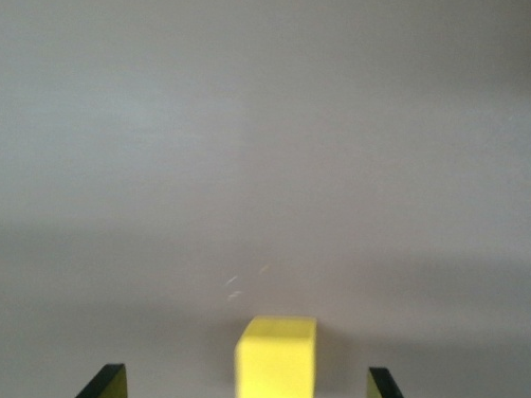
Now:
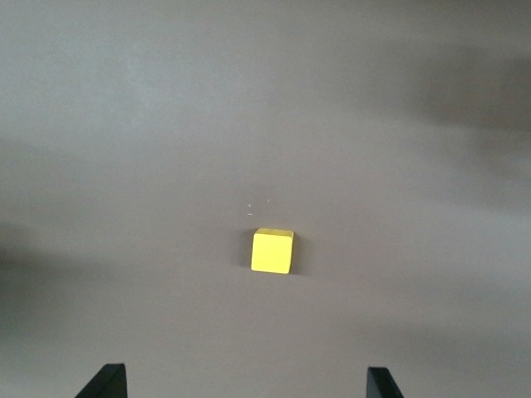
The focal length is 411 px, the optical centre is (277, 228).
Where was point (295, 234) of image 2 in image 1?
[319, 325]
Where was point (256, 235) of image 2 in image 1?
[242, 347]
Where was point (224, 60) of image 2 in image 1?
[165, 29]
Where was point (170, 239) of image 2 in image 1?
[103, 346]
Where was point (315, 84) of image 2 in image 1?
[330, 51]
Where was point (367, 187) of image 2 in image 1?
[444, 232]
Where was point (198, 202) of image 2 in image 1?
[143, 281]
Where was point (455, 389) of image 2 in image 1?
out of view
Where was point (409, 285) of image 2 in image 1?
out of view
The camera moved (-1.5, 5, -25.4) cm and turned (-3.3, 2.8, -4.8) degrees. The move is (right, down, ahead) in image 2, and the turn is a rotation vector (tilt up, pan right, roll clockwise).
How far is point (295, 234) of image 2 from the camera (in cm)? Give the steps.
Same point in image 1: (319, 325)
Lens distortion: small
Corrected for the turn = (319, 325) rotated by (3.3, -2.8, 4.8) degrees = (291, 302)
Disparity in y = 302 - 234 = 68 px
Pixels from centre = 302 - 228 = 74 px
Depth = (focal length × move down - pixels from centre × move ahead) / disparity = (411 × 5 - 74 × (-25.4)) / 68 = (2055 - (-1879.6)) / 68 = 3934.6 / 68 = 57.9 cm
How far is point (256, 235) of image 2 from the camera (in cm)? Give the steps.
Same point in image 1: (242, 347)
Lens distortion: small
Corrected for the turn = (242, 347) rotated by (3.3, -2.8, 4.8) degrees = (214, 318)
Disparity in y = 318 - 235 = 83 px
Pixels from centre = 318 - 228 = 90 px
Depth = (focal length × move down - pixels from centre × move ahead) / disparity = (411 × 5 - 90 × (-25.4)) / 83 = (2055 - (-2286)) / 83 = 4341 / 83 = 52.3 cm
